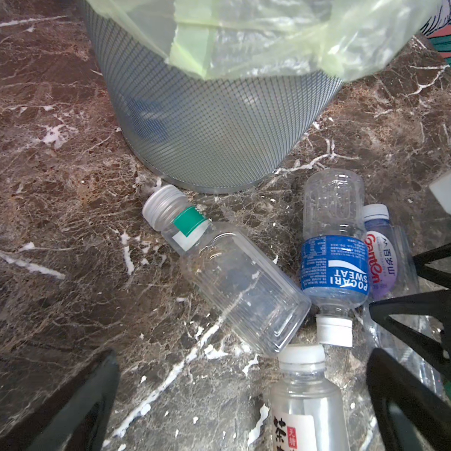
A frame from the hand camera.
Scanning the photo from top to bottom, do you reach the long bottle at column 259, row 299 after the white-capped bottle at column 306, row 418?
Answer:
no
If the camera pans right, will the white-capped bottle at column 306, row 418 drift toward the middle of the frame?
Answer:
yes
